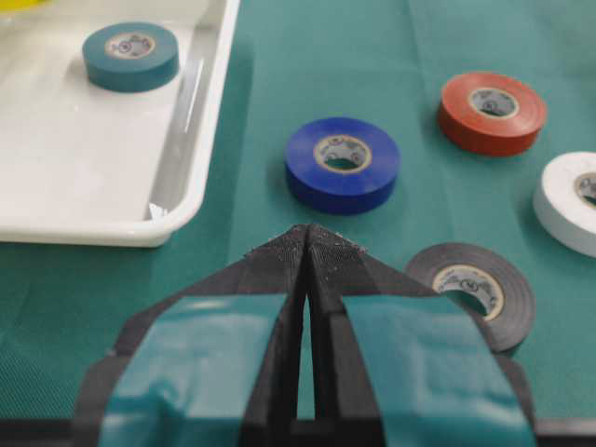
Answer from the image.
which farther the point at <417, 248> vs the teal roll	The teal roll.
